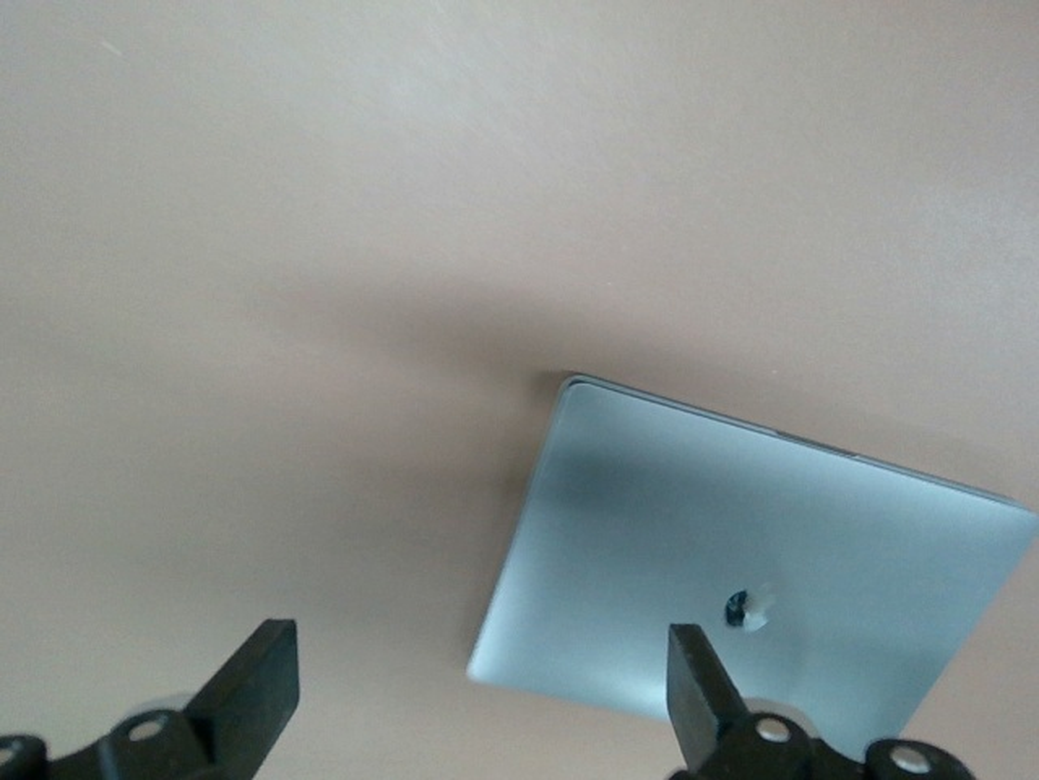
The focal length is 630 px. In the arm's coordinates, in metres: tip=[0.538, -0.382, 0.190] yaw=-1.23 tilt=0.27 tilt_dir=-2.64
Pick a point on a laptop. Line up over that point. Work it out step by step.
Laptop: pixel (835, 572)
Going straight down, the gripper lands at: (488, 387)
Offset right in the picture ≈ 0.211 m
Offset up in the picture ≈ -0.126 m
Picture right, in the arm's axes = (cos(yaw), sin(yaw)) = (cos(-1.23), sin(-1.23)) = (0.334, -0.942)
Picture up, in the arm's axes = (-sin(yaw), cos(yaw)) = (0.942, 0.334)
Move = offset right × picture right + offset up × picture up = 0.211 × (0.334, -0.942) + (-0.126) × (0.942, 0.334) = (-0.048, -0.241) m
New position = tip + move = (0.538, -0.382) + (-0.048, -0.241) = (0.490, -0.623) m
Length of the move = √((-0.048)² + (-0.241)²) = 0.246 m
Lined up to begin with (within 0.02 m)? 0.246 ≥ 0.02, so no
